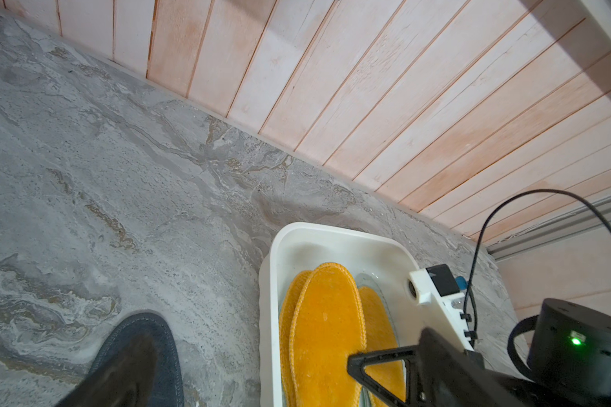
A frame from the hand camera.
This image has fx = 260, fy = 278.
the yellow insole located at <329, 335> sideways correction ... right 1.8 in
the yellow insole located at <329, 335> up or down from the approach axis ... down
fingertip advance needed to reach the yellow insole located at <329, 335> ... 5.1 in
